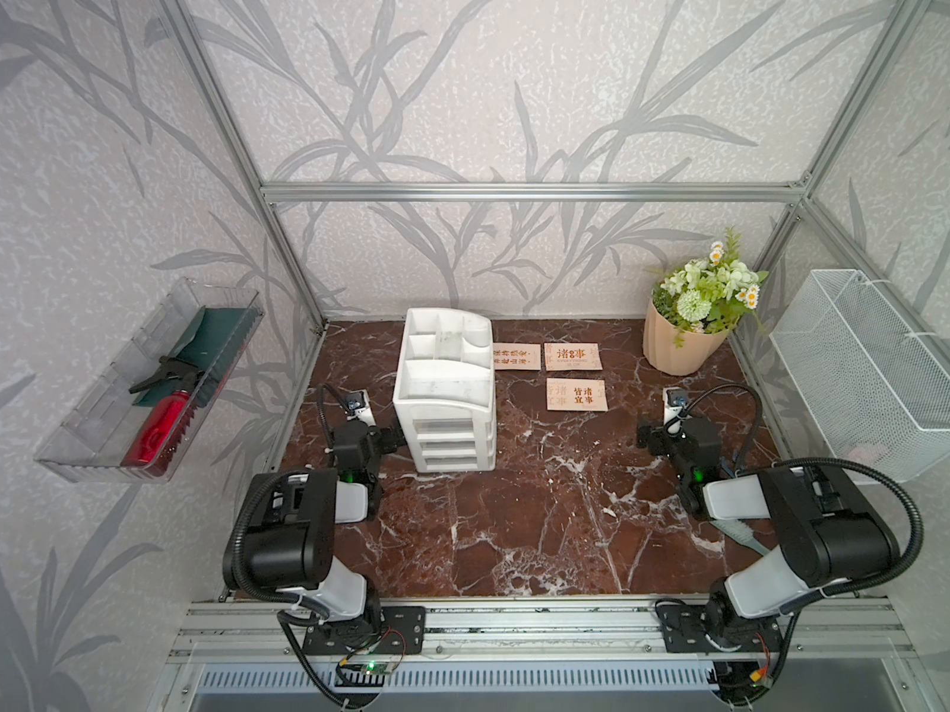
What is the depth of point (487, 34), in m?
0.763
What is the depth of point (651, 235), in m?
1.071
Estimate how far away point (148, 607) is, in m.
0.694
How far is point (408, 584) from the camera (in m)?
0.803
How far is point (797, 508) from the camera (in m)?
0.486
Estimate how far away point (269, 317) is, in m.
1.043
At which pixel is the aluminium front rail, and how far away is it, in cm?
(600, 631), 76.3 cm
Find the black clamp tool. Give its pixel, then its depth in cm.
(189, 374), 66.7 cm
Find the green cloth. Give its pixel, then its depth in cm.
(211, 343), 75.2 cm
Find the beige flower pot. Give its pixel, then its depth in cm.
(662, 353), 103.9 cm
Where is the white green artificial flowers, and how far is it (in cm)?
(710, 294), 84.2 cm
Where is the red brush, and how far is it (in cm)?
(160, 438), 59.1 cm
